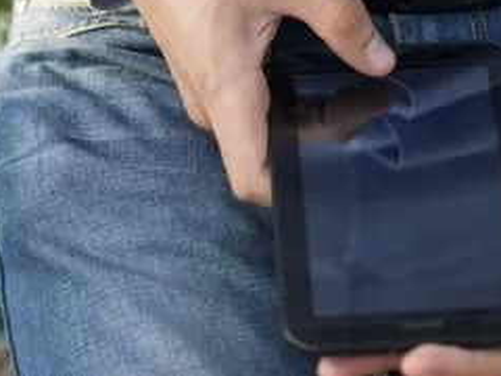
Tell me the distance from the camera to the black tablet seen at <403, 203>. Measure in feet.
5.6 ft

